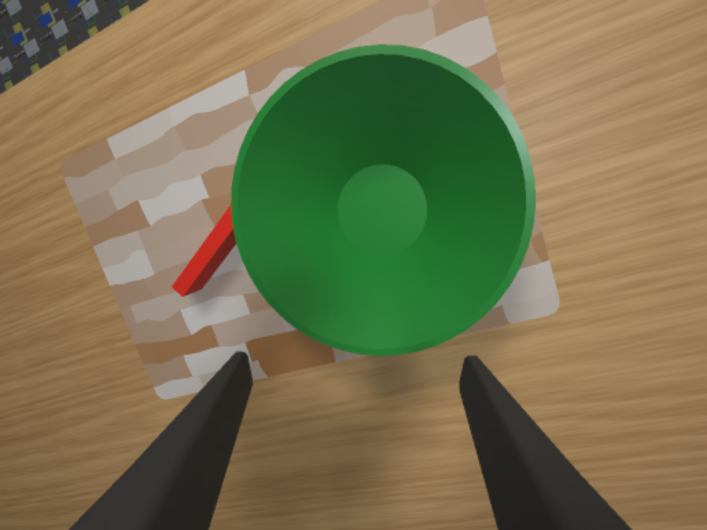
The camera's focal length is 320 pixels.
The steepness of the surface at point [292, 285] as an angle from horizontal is 49°.
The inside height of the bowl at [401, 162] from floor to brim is 49 millimetres.
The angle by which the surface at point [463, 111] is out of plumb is 40°.
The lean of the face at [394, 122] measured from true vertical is 41°.
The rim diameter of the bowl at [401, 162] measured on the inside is 144 millimetres.
